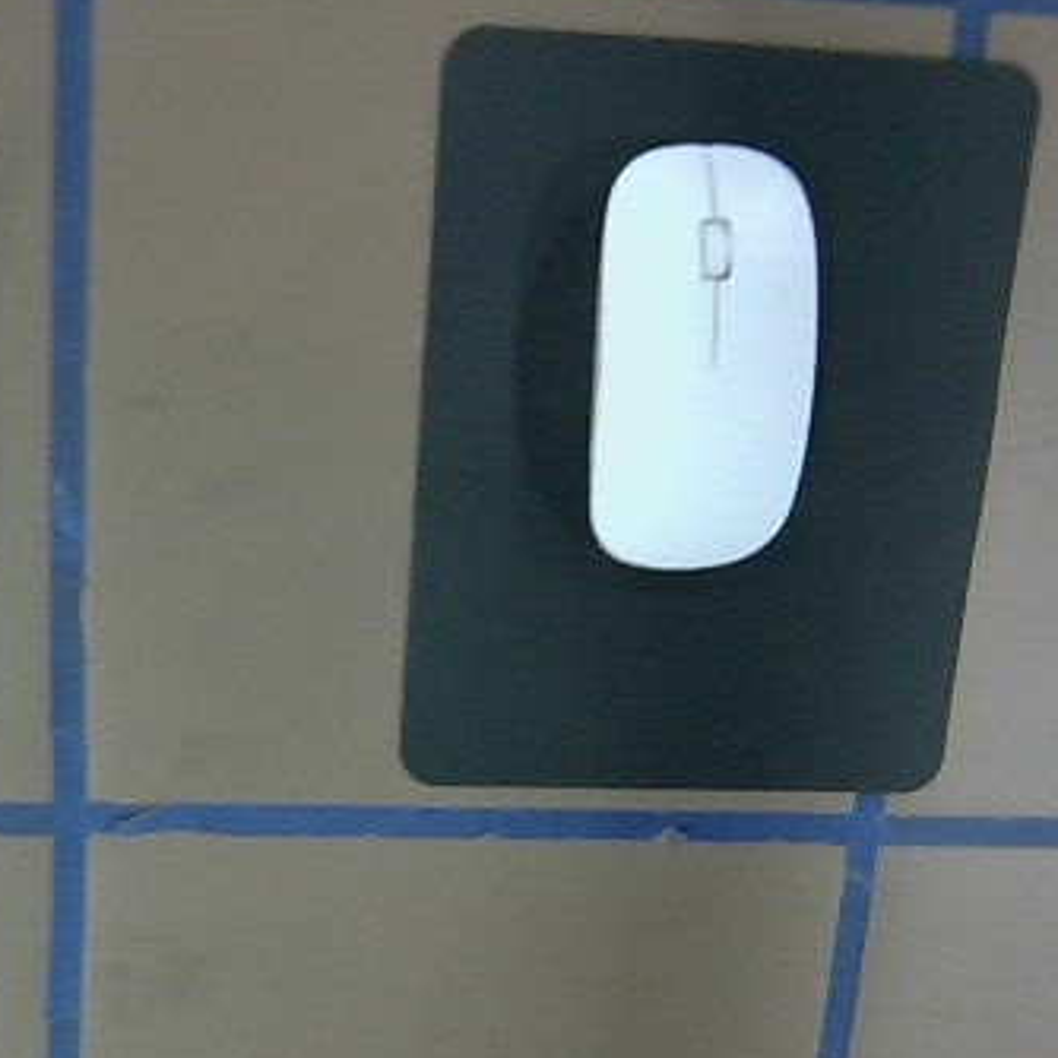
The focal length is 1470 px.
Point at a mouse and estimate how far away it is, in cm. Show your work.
Pixel: (704, 274)
Edges: (694, 568), (715, 144)
Span in the image = √((715 - 694)² + (568 - 144)²) = 425 px
True span ≈ 11.0 cm
Depth = focal length × true span / span in the image = 1470 × 11.0 / 425 = 38.0 cm
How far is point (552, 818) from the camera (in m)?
0.427
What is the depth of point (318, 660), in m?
0.409
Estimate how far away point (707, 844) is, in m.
0.434
